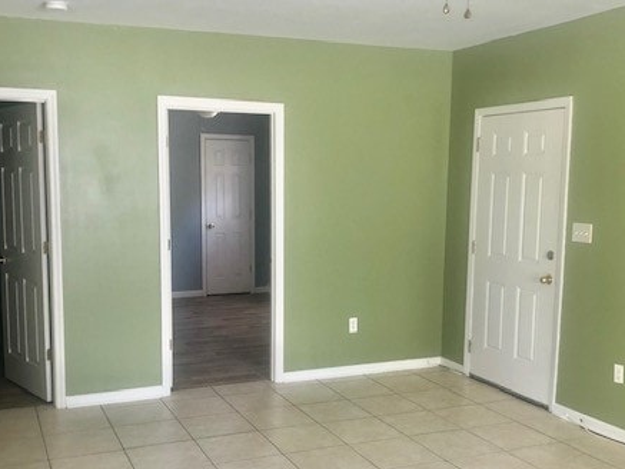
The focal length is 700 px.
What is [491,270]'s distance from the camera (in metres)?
4.97

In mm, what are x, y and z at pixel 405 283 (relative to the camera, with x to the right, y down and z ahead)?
(713, 381, 5380)

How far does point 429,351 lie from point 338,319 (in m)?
0.86

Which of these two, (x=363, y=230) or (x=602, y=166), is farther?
(x=363, y=230)

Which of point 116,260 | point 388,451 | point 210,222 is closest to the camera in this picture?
point 388,451

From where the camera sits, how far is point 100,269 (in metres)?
4.47

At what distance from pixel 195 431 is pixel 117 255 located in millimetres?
1267

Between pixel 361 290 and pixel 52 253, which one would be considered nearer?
pixel 52 253

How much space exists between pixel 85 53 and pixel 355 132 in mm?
1919

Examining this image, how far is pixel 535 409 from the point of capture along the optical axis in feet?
14.7

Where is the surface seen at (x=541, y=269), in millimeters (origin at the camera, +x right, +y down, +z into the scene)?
(1460, 226, 4505)

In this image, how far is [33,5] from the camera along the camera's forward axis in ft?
12.9

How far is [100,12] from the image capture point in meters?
4.10

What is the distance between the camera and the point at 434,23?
14.5 feet

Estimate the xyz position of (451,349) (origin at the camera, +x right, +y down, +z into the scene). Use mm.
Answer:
(1079, 898, 5435)

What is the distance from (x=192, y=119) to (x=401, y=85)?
3890mm

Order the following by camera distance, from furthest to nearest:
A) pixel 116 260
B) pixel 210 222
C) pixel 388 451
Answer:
1. pixel 210 222
2. pixel 116 260
3. pixel 388 451

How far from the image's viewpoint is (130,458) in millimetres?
3591

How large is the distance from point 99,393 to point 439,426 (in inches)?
86.1

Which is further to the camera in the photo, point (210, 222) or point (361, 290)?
point (210, 222)

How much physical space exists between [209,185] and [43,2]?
483cm

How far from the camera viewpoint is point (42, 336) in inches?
174

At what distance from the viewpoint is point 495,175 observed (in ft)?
16.1
